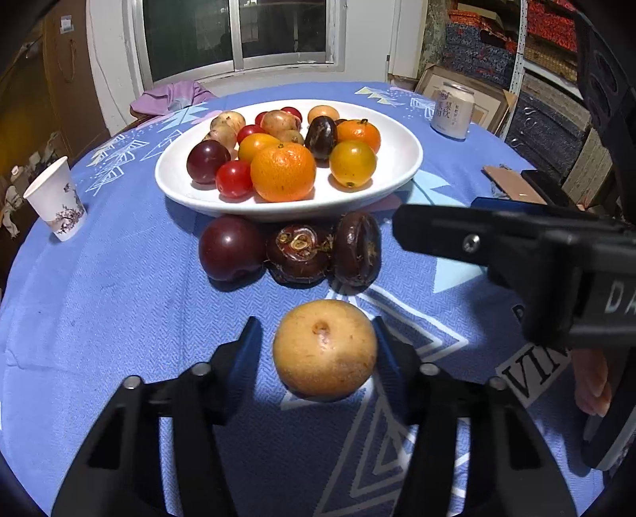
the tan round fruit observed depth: 3 inches
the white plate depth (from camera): 8 inches
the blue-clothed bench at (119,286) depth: 5 inches
